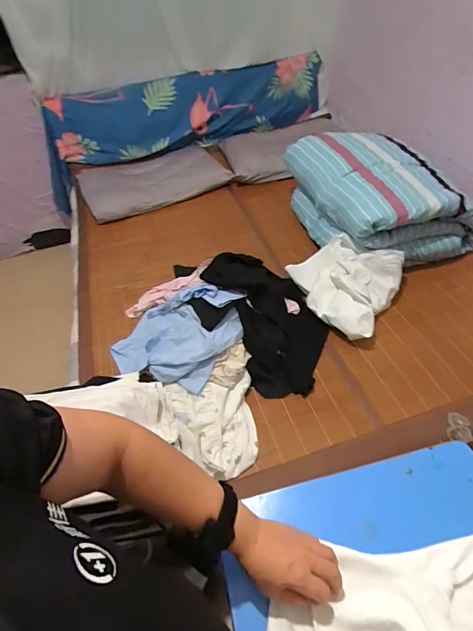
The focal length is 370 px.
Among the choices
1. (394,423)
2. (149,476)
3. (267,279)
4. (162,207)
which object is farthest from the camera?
(162,207)

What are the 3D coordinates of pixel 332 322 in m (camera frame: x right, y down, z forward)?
(0.301, 0.021, 1.153)

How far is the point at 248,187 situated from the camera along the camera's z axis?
1903 millimetres

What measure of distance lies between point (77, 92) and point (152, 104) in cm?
39.4

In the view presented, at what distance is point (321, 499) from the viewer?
53.5cm

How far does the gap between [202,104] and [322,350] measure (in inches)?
64.58

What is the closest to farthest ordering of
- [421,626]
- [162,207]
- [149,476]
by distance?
[149,476]
[421,626]
[162,207]

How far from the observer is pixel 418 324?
120.4cm

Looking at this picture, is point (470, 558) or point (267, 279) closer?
point (470, 558)

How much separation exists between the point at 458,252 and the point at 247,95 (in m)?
1.499

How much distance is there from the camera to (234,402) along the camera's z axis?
100.2 centimetres

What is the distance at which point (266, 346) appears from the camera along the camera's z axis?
107.2 centimetres

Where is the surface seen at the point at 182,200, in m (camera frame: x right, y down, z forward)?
(-0.272, -0.575, 1.832)

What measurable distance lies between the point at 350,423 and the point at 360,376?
15.6 cm

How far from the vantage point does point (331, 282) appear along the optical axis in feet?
4.043

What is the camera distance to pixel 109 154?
1.980m

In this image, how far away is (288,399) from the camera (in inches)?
40.76

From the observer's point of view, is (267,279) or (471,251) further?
(471,251)

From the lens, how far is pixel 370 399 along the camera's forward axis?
3.369 ft

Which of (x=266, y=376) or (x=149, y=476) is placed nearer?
(x=149, y=476)

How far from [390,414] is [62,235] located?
2246mm

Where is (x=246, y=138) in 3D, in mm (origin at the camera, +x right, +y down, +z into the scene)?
(60, -1079, 2237)

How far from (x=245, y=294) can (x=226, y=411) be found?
1.118 feet
